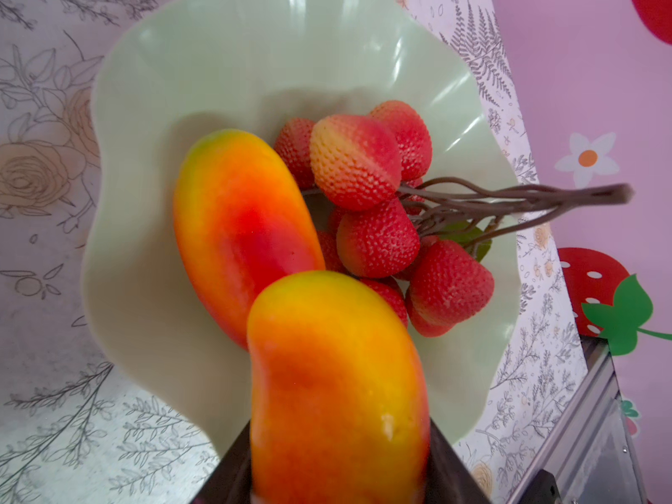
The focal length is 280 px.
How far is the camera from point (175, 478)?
137 millimetres

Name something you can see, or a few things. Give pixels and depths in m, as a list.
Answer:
- mint-green fruit bowl (211, 65): 0.110 m
- red-orange-yellow mango (339, 393): 0.066 m

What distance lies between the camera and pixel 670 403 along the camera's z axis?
1.124ft

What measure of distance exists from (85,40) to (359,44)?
0.13 m

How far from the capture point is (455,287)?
5.07 inches

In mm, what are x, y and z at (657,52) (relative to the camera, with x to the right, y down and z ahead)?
(297, -172, 260)

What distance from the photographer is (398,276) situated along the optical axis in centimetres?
14.9

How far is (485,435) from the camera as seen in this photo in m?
0.25

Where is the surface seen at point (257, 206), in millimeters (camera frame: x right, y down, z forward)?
(-25, -14, 93)

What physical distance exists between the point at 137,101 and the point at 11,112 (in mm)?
77

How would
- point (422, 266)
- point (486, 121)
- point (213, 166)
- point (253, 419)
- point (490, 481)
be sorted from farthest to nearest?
point (490, 481), point (486, 121), point (422, 266), point (213, 166), point (253, 419)

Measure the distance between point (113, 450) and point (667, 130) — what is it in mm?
488

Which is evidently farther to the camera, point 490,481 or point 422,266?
point 490,481

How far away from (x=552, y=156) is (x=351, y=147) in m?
0.37

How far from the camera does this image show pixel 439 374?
0.17 meters

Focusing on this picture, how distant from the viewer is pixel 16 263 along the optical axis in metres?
0.12

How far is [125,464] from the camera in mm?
129
